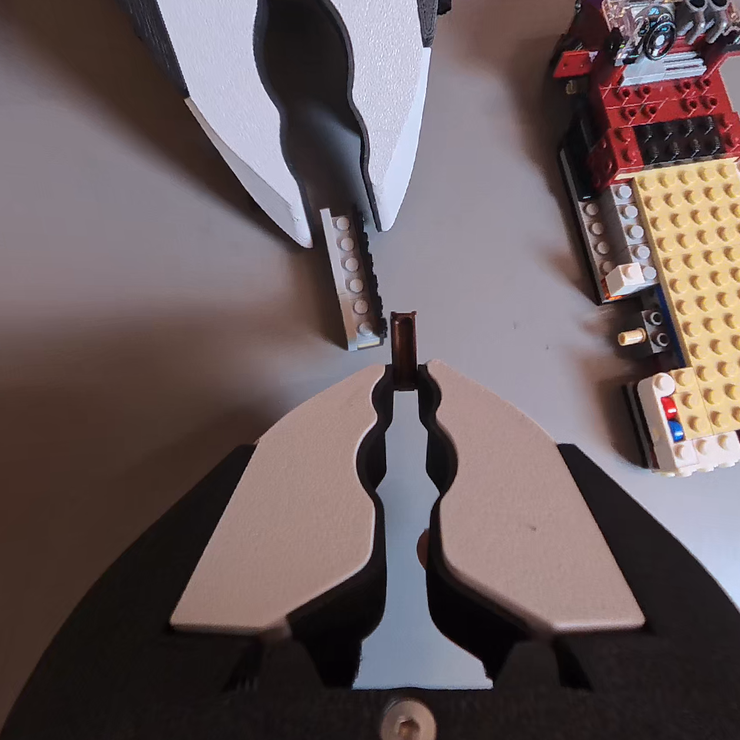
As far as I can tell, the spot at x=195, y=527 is 79 millimetres from the camera.
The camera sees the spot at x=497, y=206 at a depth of 190 millimetres.
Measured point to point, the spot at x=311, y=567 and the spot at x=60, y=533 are 134 millimetres apart.
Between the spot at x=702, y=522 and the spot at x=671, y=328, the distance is 72 millimetres.
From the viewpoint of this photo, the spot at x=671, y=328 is 163 millimetres away.
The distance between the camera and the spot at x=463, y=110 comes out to 199 millimetres.
